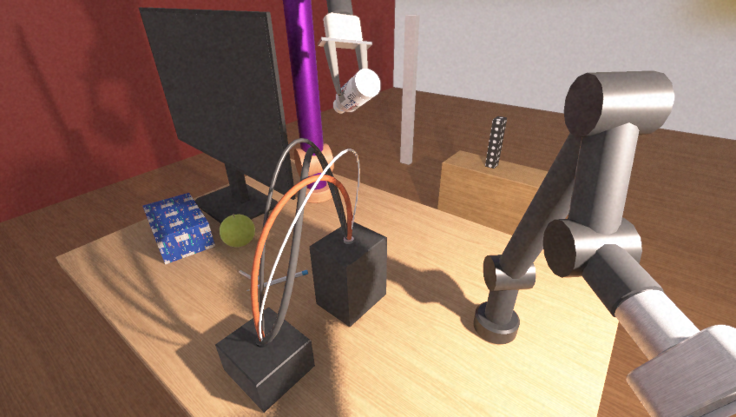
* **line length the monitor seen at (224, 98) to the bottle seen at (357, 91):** 40.3 centimetres
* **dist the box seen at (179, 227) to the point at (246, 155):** 23.1 centimetres
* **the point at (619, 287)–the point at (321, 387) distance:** 44.9 centimetres
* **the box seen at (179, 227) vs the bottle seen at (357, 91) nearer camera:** the bottle
